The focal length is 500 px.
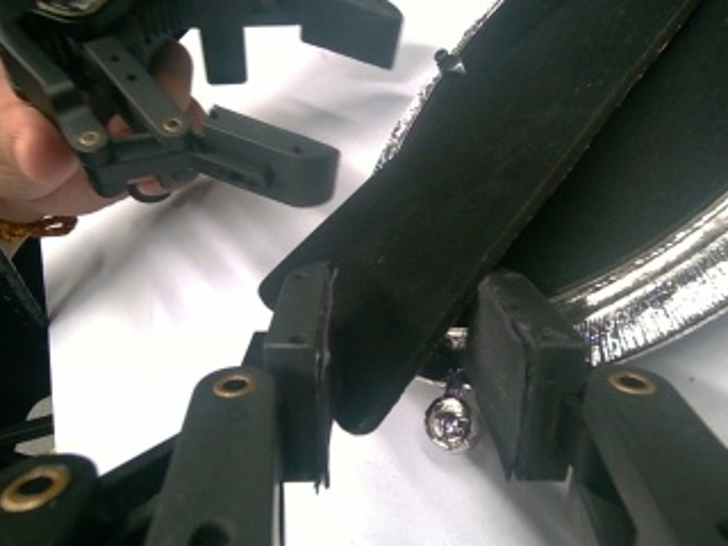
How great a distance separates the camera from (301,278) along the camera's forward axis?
0.314 ft

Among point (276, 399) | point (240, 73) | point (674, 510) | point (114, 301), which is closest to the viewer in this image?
point (674, 510)

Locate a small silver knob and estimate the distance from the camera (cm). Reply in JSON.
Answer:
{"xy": [451, 417], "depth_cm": 9.6}

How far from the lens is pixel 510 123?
0.108 metres

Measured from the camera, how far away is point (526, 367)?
69 mm

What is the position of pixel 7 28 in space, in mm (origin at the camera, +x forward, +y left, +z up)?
(150, 109, 75)

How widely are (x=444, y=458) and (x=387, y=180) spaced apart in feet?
0.229

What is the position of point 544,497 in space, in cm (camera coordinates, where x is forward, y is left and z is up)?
(10.1, -3.7, -4.6)

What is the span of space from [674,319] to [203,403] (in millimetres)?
74

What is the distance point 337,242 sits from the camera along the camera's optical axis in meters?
0.131

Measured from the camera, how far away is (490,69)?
132mm

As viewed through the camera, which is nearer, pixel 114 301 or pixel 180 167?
pixel 180 167

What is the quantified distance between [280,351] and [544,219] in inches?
2.34

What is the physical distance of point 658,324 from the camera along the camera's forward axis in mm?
81

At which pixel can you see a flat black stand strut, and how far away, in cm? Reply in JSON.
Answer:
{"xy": [513, 146], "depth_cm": 10.2}

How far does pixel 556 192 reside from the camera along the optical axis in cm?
9.9

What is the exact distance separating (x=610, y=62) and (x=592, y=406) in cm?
7.1

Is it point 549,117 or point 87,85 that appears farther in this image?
point 87,85

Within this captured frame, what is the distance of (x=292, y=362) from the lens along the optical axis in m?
0.072
